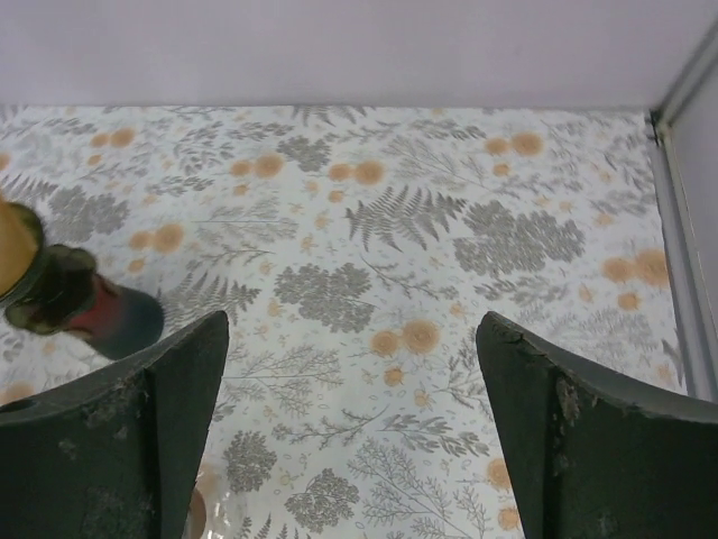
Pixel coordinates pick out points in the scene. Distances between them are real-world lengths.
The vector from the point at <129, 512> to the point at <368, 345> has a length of 42 centimetres.
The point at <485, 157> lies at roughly 59 centimetres from the camera.
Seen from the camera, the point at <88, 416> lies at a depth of 7 centimetres.
